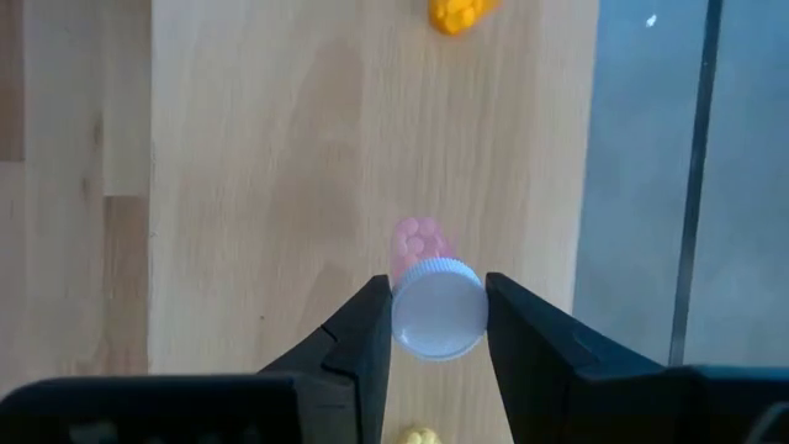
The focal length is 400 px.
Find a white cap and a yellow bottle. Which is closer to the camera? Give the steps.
White cap: at (439, 306), depth ≈ 10.1 cm
Yellow bottle: at (459, 20), depth ≈ 17.2 cm
Comparison: 10.1 < 17.2
Closer: white cap
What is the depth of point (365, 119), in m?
0.169
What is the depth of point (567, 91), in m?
0.193
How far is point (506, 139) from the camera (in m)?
0.187
